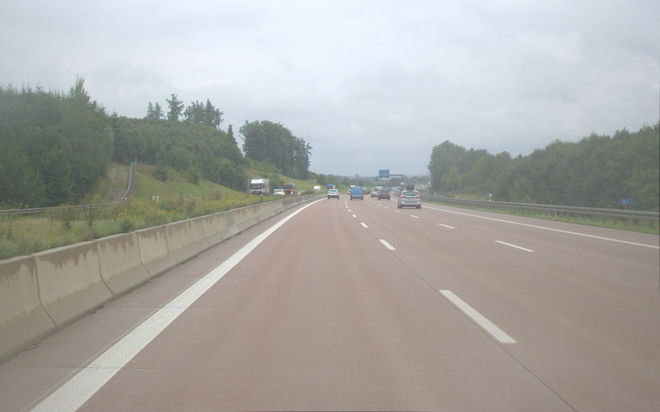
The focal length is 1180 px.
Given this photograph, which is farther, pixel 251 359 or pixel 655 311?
pixel 655 311

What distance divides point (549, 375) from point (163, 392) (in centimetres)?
318

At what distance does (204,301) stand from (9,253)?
4.54m

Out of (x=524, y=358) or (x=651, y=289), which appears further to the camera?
(x=651, y=289)

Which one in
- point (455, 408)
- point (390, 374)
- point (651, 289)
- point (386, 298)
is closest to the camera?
point (455, 408)

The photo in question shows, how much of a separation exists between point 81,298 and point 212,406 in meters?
5.74

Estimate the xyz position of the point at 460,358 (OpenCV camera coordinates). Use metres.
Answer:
(1.20, 1.41, 10.66)

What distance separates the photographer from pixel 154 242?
1969 cm

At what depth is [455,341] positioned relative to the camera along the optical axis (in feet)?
39.1

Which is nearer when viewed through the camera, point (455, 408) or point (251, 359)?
point (455, 408)

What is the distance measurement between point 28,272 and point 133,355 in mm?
1608

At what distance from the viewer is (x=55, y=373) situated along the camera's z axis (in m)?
9.58

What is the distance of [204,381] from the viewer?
9.25m

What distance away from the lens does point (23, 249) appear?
476 inches

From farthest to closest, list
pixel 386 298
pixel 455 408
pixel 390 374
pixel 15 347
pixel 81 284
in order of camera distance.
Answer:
pixel 386 298
pixel 81 284
pixel 15 347
pixel 390 374
pixel 455 408

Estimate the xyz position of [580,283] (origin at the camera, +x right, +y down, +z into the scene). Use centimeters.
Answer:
(417, 134, 1949)

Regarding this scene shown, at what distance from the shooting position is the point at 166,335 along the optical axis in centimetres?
1207

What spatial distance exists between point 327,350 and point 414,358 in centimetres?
85

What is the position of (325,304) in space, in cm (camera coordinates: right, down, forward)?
(-3, 134, 1543)

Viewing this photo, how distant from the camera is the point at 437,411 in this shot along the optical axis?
27.0ft

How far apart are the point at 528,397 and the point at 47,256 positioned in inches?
234

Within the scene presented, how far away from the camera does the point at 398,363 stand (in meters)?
10.3

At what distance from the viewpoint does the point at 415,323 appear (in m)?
13.5
